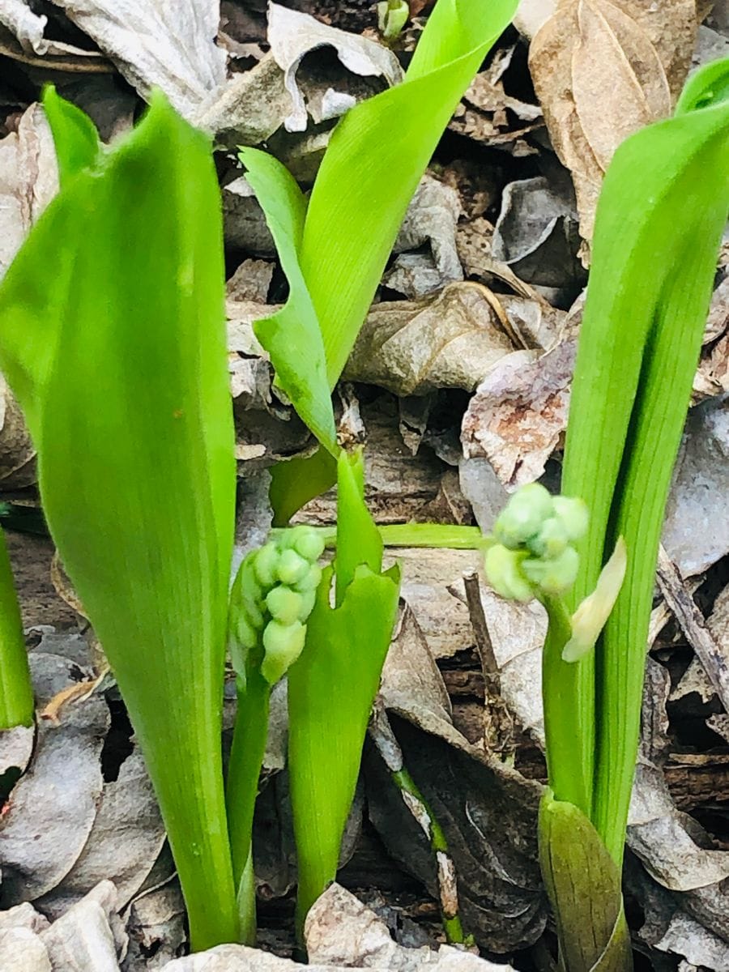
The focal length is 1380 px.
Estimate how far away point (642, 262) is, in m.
0.232
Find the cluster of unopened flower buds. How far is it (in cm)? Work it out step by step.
Pixel: (275, 602)
Edge pixels: (242, 675), (298, 528)
Span in pixels = √((298 - 242)² + (675 - 528)²) = 157 px
Physical span ≈ 2.5 cm
Depth = focal length · physical span / span in pixels = 1380 · 2.5 / 157 = 22.0 cm
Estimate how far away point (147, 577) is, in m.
0.210
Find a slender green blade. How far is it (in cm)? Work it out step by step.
Pixel: (343, 679)
Edge pixels: (300, 928), (359, 450)
Span in pixels = √((359 - 300)² + (928 - 450)²) = 482 px
Physical span ≈ 8.5 cm
Depth = focal length · physical span / span in pixels = 1380 · 8.5 / 482 = 24.3 cm
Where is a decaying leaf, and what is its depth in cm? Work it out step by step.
Pixel: (519, 413)
Edge pixels: (494, 467), (565, 341)
Span in pixels = √((565 - 494)² + (467 - 341)²) = 145 px
Physical span ≈ 3.3 cm
Depth = focal length · physical span / span in pixels = 1380 · 3.3 / 145 = 31.4 cm
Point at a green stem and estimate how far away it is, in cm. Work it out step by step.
Pixel: (247, 791)
Edge pixels: (241, 941), (251, 671)
Span in pixels = √((251 - 241)² + (941 - 671)²) = 270 px
Physical span ≈ 4.8 cm
Depth = focal length · physical span / span in pixels = 1380 · 4.8 / 270 = 24.5 cm
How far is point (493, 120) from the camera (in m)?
0.383
